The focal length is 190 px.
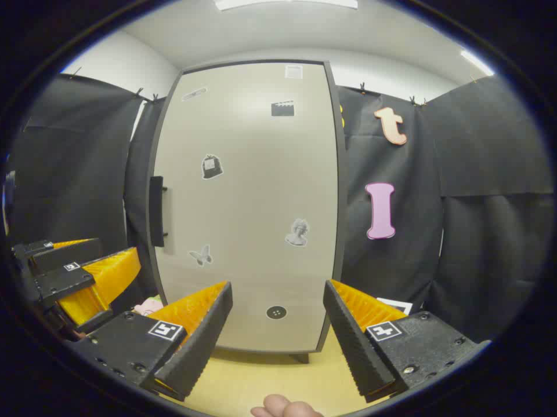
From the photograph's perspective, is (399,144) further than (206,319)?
Yes

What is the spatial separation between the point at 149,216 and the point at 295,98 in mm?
389

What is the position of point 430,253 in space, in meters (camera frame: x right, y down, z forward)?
(0.688, 0.224, 0.604)

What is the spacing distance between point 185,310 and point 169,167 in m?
0.336

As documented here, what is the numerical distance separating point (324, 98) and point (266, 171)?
214 mm

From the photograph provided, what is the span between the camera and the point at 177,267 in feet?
1.088

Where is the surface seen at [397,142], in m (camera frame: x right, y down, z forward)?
(0.600, -0.383, 0.737)

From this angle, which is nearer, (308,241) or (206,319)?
(206,319)

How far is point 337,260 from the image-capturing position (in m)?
0.314

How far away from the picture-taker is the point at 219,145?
1.058 feet

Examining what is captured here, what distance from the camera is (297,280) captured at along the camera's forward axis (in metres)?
0.322

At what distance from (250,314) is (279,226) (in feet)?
0.756

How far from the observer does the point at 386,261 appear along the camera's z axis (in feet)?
2.638

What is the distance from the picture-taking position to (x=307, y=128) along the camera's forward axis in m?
0.309

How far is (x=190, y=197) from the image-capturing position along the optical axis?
0.326m

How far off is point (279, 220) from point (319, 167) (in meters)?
0.128

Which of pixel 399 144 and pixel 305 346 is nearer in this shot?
pixel 305 346

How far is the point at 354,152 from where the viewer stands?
0.803 metres

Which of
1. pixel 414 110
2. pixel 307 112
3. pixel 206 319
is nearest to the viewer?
pixel 206 319

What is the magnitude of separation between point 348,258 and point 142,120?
1.642m

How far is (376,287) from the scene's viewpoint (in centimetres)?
81.5

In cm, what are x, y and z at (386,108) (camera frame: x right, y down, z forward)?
(58.0, -61.3, 72.8)

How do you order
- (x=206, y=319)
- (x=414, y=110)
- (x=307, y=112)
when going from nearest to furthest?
(x=206, y=319) < (x=307, y=112) < (x=414, y=110)
